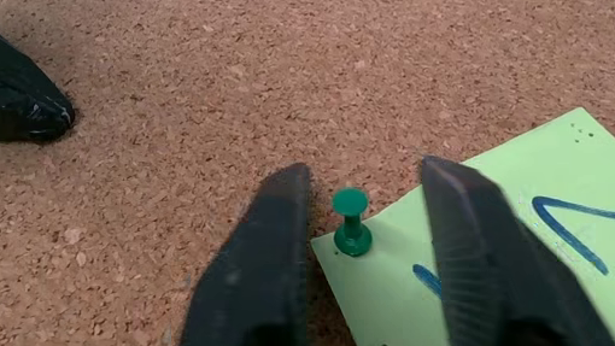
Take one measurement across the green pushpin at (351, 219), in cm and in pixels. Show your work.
True size ≈ 1.5 cm
Opposite edges: (350, 187), (354, 256)
Apparent size = √((354 - 350)² + (256 - 187)²) = 69 px
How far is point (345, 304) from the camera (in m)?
0.092
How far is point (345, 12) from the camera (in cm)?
15.7
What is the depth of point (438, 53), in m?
0.140
